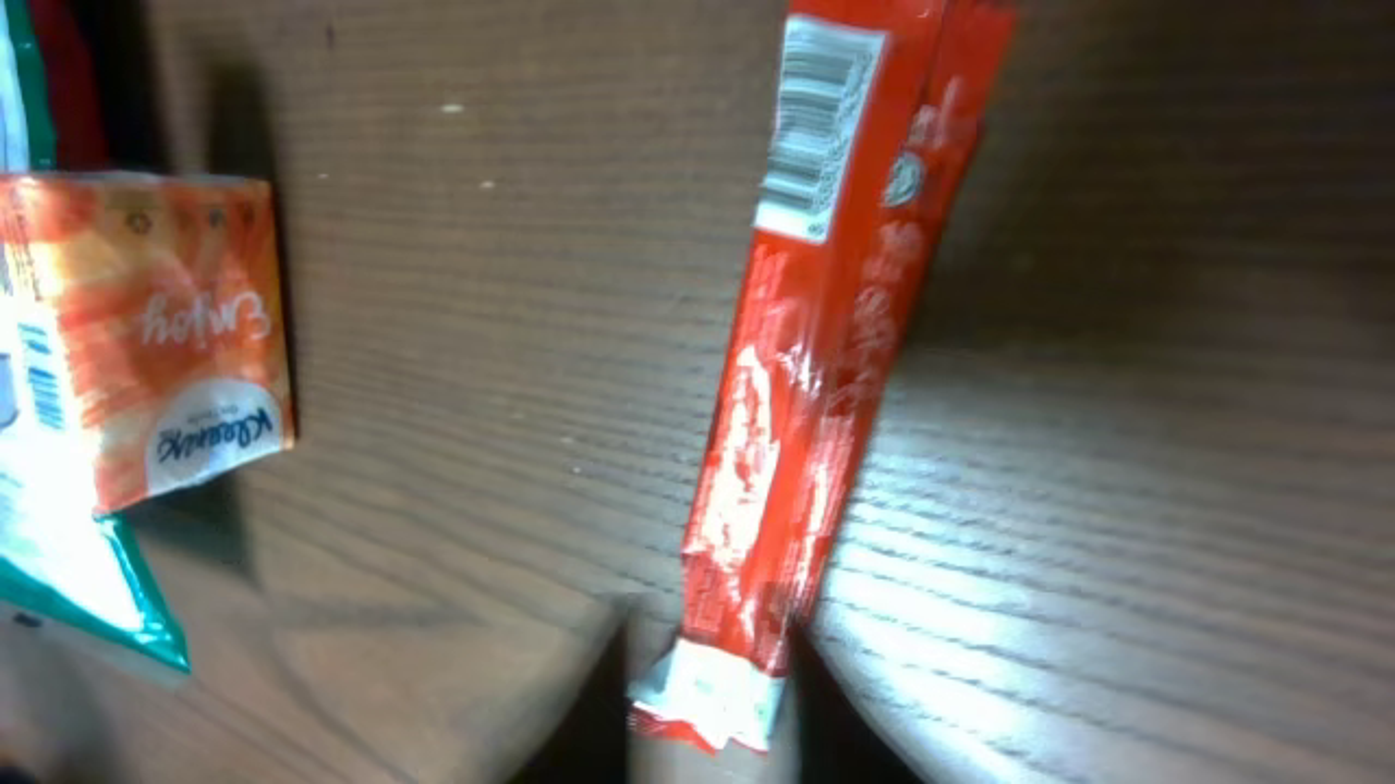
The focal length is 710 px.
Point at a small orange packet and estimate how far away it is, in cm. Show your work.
Pixel: (142, 275)
Opposite edges: (128, 174), (159, 493)
Span in the image = sqrt((159 - 128)^2 + (493 - 174)^2) = 321 px
Physical span: about 7.4 cm
Depth = focal length * physical span / span in the image = 710 * 7.4 / 321 = 16.4 cm
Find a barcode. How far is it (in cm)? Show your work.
Pixel: (831, 55)
Opposite edges: (776, 119), (852, 138)
Span in the image = sqrt((852 - 776)^2 + (138 - 119)^2) = 78 px
Physical span: about 1.2 cm
Depth = focal length * physical span / span in the image = 710 * 1.2 / 78 = 10.9 cm
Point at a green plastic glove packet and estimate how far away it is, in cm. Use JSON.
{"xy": [75, 576], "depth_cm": 20.5}
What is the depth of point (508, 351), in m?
0.161
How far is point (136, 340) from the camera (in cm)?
15.5
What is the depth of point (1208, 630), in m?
0.115
